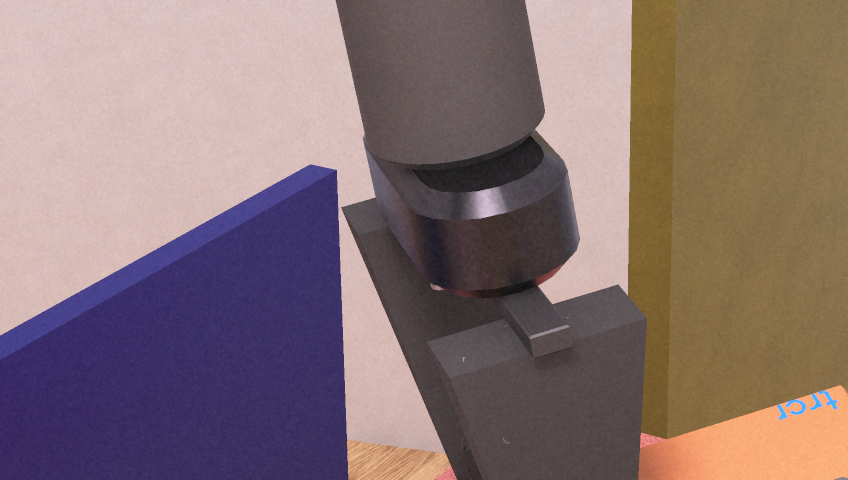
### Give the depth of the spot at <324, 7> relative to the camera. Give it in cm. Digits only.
292.4

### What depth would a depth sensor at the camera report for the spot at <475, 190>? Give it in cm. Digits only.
54.3

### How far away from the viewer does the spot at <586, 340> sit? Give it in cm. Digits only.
54.2

